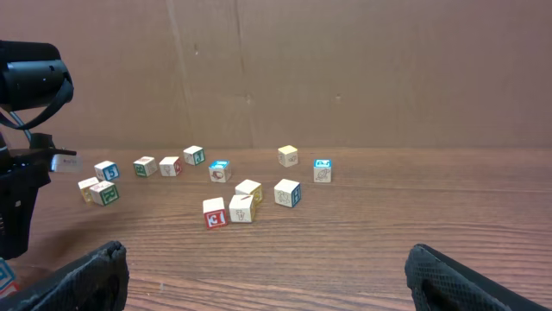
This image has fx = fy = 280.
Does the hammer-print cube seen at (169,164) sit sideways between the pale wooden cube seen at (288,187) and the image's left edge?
yes
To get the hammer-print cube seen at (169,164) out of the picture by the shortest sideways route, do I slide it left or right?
left
